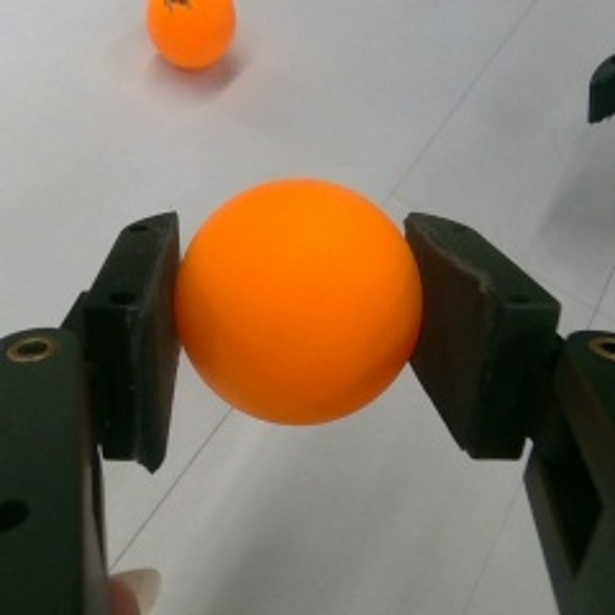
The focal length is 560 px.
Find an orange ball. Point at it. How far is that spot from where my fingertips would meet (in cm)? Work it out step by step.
Where the fingertips would meet: at (280, 283), depth ≈ 10.8 cm
Orange ball: at (198, 47), depth ≈ 24.2 cm
Forward = object depth - fingertip depth = 24.2 - 10.8 = 13.4 cm
Right of the fingertips ≈ -3.0 cm
Down from the fingertips ≈ -10.9 cm
Total distance = √(forward² + right² + down²) = √(13.4² + (-3.0)² + (-10.9)²) = 17.5 cm
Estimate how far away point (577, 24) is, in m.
0.305
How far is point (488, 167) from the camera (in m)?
0.250
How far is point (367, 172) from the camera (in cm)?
24.3
